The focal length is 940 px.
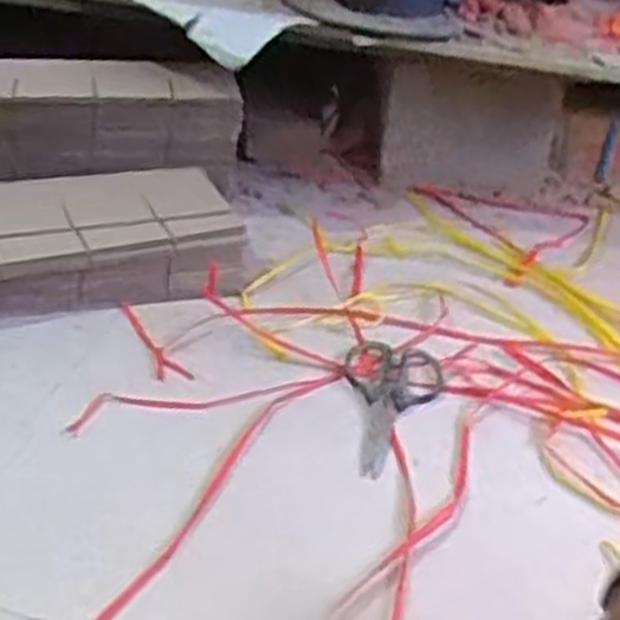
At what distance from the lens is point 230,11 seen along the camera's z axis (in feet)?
3.560

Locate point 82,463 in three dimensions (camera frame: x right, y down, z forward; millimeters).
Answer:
(-186, 125, 767)

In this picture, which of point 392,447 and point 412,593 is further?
point 392,447

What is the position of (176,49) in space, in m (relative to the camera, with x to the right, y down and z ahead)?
(-0.165, -0.324, 1.158)

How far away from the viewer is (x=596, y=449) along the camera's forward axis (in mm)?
831

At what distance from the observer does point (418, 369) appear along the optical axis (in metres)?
0.911

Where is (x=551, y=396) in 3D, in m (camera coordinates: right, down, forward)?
(0.227, 0.081, 0.890)

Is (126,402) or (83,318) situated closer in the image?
(126,402)

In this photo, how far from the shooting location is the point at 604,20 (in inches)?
43.21

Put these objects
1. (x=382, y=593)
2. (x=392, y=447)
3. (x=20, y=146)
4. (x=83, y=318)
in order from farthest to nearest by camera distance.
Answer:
1. (x=20, y=146)
2. (x=83, y=318)
3. (x=392, y=447)
4. (x=382, y=593)

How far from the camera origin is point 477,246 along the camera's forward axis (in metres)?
1.157

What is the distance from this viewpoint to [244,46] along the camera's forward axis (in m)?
1.046

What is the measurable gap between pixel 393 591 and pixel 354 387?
0.236 metres

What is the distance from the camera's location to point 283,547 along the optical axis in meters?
0.696

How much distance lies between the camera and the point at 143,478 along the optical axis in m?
0.758

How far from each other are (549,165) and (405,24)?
291 millimetres

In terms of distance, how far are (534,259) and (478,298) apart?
0.120 m

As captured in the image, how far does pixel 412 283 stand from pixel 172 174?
319mm

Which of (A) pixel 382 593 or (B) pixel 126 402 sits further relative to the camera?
(B) pixel 126 402

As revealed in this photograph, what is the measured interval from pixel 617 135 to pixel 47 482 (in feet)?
2.872

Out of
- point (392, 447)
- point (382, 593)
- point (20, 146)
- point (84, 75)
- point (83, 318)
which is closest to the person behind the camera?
point (382, 593)

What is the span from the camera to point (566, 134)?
123.5 cm

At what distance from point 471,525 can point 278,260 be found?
0.404 m
